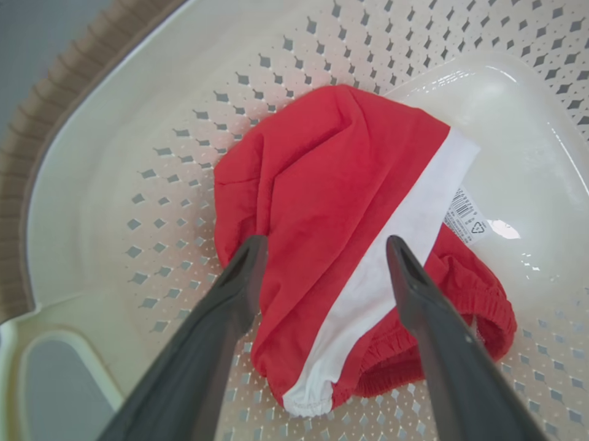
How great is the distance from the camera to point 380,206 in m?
0.161

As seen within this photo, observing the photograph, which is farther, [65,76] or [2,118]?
[2,118]

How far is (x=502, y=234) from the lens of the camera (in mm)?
205

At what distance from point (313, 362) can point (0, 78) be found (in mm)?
364

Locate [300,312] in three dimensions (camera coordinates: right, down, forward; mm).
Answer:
(4, 50, 160)

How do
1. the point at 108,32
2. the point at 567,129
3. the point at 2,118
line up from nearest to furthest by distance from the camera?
the point at 108,32
the point at 567,129
the point at 2,118

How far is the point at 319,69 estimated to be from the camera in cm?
17.7

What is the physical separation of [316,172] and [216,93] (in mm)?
63

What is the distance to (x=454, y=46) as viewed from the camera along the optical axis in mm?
193

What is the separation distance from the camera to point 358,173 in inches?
6.42

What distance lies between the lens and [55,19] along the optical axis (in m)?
0.263

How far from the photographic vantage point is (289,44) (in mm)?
153

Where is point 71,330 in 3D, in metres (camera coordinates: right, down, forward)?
(-0.085, 0.042, 0.117)

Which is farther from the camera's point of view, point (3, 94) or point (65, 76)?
point (3, 94)

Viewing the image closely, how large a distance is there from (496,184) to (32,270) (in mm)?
268

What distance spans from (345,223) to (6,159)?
139 millimetres

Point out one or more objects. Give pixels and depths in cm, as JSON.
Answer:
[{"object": "basket", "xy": [108, 183], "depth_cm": 14.0}, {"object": "red clothing", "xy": [329, 154], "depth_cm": 16.4}]

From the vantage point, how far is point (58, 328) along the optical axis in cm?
11.4
